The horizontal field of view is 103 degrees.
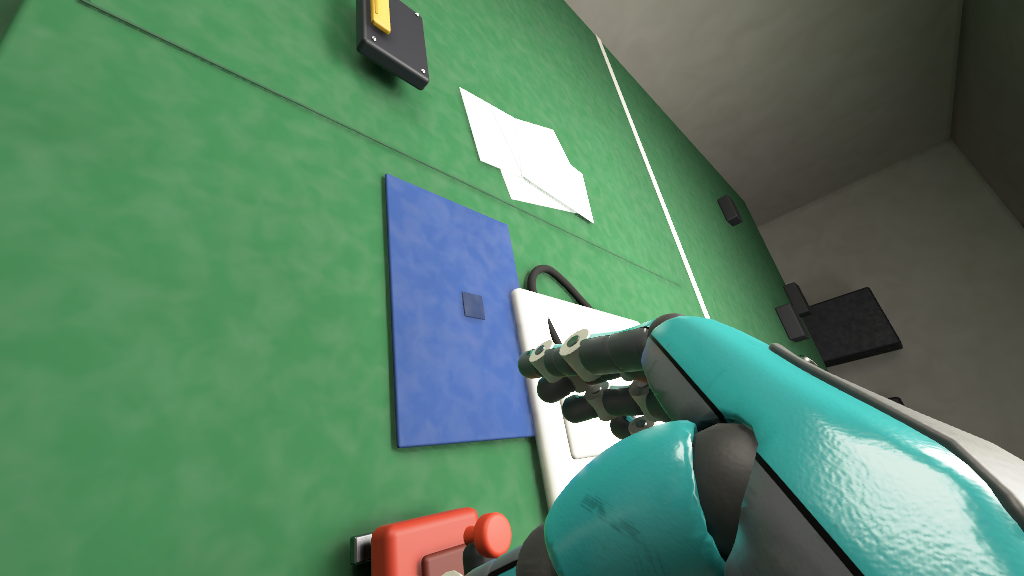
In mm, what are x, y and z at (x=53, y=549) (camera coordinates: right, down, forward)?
(-366, 209, 328)

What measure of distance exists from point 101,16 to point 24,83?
15.2 centimetres

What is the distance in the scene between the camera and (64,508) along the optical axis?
1.116 ft

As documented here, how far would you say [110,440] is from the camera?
37.5 cm

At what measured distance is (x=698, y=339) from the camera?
2.81 inches

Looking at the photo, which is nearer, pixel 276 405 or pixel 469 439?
pixel 276 405

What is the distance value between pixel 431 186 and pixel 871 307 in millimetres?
6291

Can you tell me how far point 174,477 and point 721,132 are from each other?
5687 millimetres

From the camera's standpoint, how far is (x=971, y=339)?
5262 mm

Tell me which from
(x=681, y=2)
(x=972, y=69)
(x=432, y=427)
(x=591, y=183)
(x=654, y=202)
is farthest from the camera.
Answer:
(x=972, y=69)

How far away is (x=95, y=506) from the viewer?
0.35m

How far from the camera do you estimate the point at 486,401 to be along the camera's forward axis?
2.295ft

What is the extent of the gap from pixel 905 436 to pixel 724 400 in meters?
0.02

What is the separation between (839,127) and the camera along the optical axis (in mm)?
5170

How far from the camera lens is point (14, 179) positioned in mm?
400

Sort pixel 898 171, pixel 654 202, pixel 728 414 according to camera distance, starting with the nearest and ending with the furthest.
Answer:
pixel 728 414
pixel 654 202
pixel 898 171

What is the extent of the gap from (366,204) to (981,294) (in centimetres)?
778.0

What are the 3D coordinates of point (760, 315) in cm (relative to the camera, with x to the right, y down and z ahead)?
(166.2, 18.4, 274.3)

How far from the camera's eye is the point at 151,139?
503mm

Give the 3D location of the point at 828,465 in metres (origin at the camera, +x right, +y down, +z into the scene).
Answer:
(0.033, 0.018, 0.042)

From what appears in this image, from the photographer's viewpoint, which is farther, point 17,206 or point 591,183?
point 591,183

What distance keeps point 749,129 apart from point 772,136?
438 mm

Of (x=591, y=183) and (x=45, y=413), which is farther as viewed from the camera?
(x=591, y=183)
